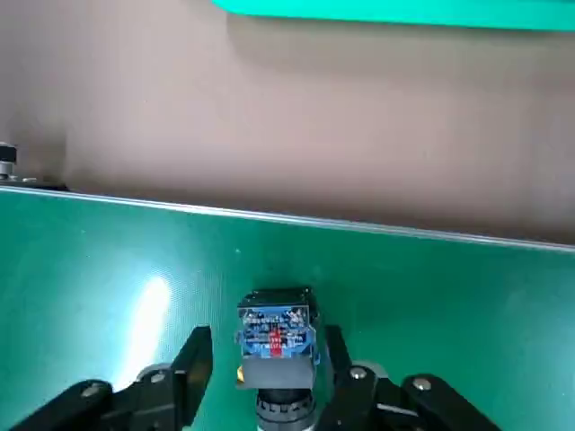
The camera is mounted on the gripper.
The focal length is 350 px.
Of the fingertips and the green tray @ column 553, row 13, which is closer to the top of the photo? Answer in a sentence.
The green tray @ column 553, row 13 is closer to the top edge than the fingertips.
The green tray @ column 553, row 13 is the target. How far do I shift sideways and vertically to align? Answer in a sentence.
Adjust 150 mm to the right and 159 mm up.
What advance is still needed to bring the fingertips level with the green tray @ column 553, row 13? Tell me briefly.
50 mm forward.
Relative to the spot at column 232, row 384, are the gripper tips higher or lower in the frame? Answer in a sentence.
The gripper tips are higher in the frame.
